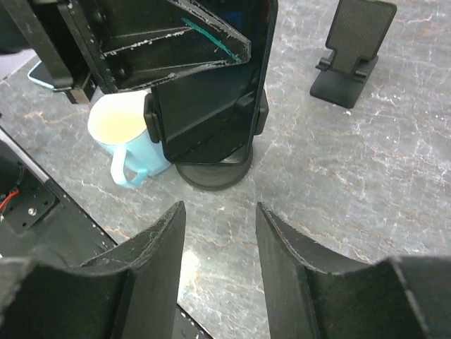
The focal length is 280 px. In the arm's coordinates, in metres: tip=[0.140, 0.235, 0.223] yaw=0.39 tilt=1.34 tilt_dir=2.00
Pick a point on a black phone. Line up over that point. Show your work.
Black phone: pixel (206, 109)
Spot straight below the gripper: (251, 265)
Gap right in the picture ~ -0.014 m
Gap up in the picture ~ 0.080 m
Picture right, in the arm's axes = (cos(yaw), sin(yaw)) = (cos(0.39), sin(0.39)) = (0.925, 0.380)
Picture up, in the arm's axes = (-sin(yaw), cos(yaw)) = (-0.380, 0.925)
Move = gap right * picture right + gap up * picture up = -0.014 * (0.925, 0.380) + 0.080 * (-0.380, 0.925) = (-0.043, 0.069) m
New position = tip + move = (0.140, 0.235) + (-0.043, 0.069) = (0.097, 0.304) m
Distance to move = sqrt((-0.043)**2 + 0.069**2) = 0.081 m
Lined up to begin with (within 0.02 m)? 0.081 >= 0.02, so no
